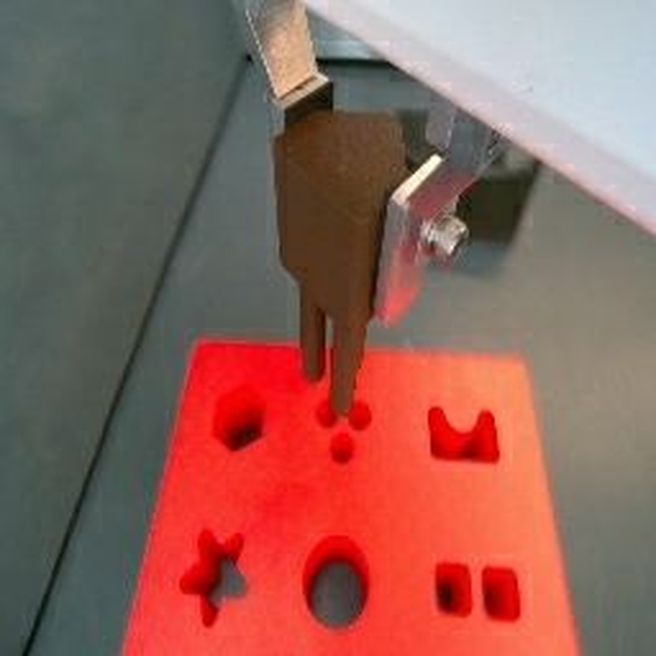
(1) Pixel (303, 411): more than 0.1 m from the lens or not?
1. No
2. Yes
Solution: 2
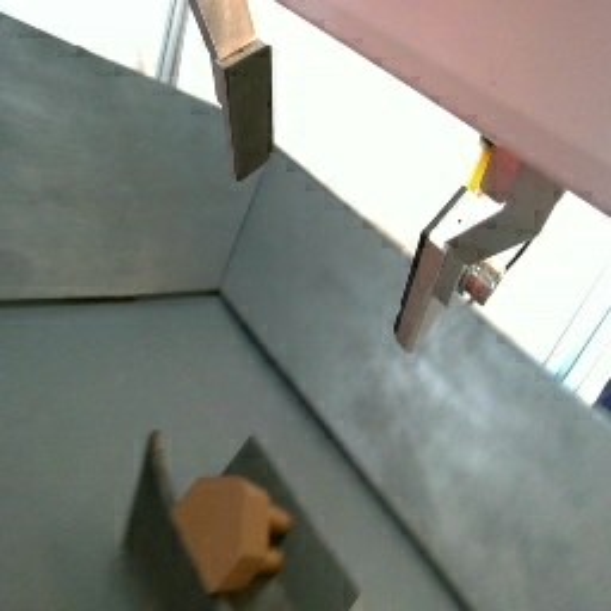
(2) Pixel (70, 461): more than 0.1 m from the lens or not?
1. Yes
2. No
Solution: 1
